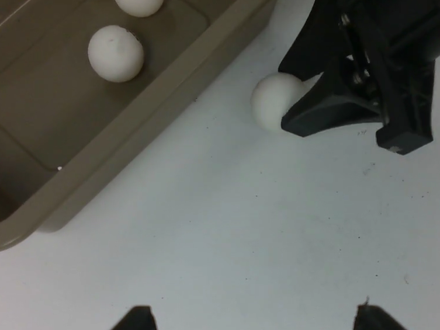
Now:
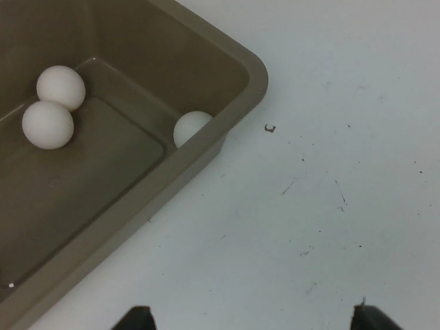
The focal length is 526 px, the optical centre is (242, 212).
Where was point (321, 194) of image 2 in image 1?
hidden
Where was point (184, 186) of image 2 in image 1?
[230, 63]
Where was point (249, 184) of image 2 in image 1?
hidden
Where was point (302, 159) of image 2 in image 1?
hidden
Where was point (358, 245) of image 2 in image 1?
hidden
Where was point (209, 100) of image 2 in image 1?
out of view
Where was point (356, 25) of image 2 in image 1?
out of view
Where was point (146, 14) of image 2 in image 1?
out of view
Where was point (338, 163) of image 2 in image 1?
hidden
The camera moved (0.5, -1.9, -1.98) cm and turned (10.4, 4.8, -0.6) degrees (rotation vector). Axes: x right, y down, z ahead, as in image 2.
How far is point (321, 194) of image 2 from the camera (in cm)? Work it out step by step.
Match in image 1: hidden, so can't triangulate
Depth by eye ≈ 45.7 cm
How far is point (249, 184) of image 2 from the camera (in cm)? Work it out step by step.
Match in image 1: hidden, so can't triangulate
Depth by eye ≈ 45.9 cm
